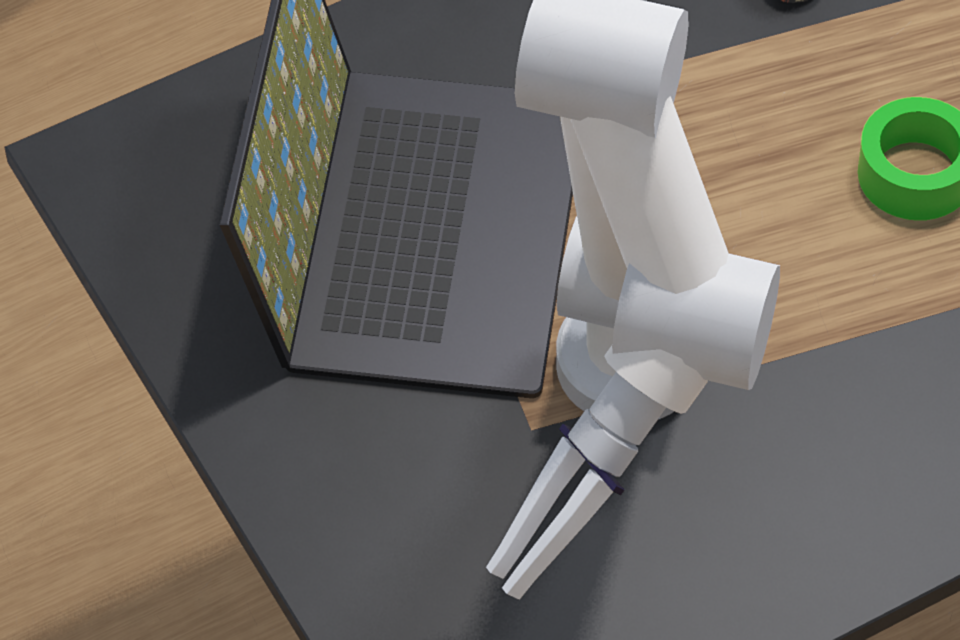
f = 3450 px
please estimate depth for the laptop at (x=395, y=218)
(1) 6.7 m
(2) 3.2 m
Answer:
2
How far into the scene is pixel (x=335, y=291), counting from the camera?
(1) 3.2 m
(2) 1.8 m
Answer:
1
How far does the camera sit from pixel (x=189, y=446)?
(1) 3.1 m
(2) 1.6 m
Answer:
1
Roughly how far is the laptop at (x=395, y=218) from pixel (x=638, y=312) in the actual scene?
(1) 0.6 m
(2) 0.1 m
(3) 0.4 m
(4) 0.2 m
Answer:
1
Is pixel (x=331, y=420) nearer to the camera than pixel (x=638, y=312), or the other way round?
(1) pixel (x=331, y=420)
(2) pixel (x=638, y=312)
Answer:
2
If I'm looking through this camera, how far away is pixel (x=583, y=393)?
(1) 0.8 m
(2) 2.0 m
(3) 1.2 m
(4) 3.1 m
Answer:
4
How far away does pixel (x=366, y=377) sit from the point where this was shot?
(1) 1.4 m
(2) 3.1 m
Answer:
2
